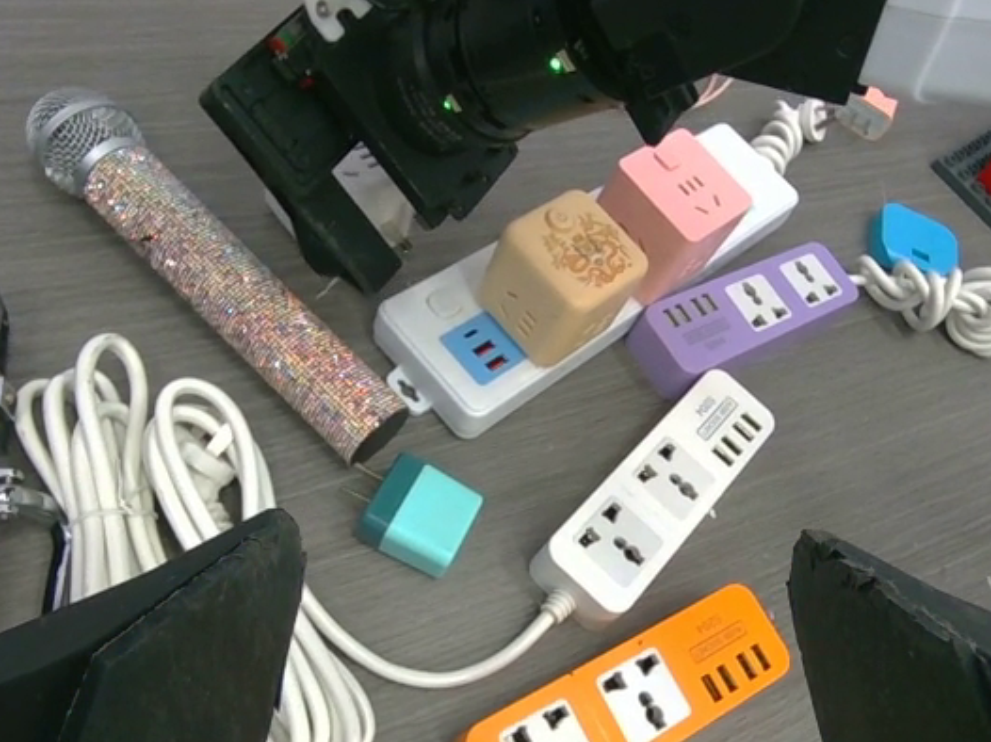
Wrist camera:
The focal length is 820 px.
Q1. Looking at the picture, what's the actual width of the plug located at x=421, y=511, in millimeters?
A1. About 45 mm

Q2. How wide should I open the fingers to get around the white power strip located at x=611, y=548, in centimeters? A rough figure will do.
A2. About 5 cm

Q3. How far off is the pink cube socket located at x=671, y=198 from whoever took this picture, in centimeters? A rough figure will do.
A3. About 42 cm

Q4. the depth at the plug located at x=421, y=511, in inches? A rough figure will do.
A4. About 14 in

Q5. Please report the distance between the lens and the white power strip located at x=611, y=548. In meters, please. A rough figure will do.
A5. About 0.38 m

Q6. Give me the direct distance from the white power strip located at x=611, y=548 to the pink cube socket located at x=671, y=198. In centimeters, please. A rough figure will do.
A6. About 18 cm

